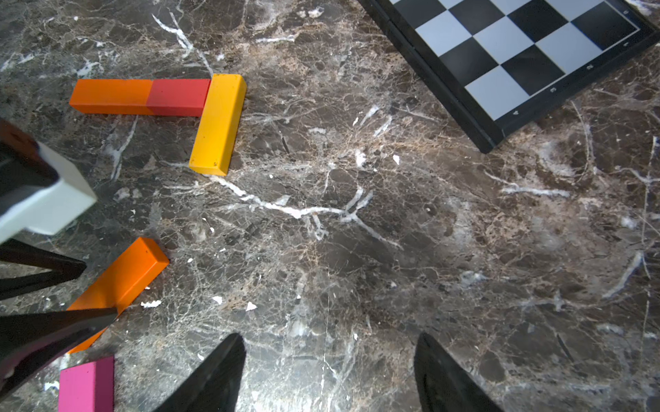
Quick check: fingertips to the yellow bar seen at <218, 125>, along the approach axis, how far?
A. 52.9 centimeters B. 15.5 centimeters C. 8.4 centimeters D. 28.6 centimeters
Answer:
B.
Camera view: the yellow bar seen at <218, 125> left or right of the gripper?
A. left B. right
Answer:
A.
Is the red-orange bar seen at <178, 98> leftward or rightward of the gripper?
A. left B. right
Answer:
A.
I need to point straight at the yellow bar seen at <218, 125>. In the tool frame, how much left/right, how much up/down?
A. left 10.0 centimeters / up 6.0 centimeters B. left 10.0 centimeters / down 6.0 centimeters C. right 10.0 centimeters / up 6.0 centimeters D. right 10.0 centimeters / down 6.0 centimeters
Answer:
A.
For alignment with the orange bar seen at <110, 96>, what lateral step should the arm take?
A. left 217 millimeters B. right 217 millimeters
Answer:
A.
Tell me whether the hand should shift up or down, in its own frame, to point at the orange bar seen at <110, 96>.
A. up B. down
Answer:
A.
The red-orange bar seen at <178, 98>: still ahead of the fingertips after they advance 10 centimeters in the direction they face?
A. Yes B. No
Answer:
A.
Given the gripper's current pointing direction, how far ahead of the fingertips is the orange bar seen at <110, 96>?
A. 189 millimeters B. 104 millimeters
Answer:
A.
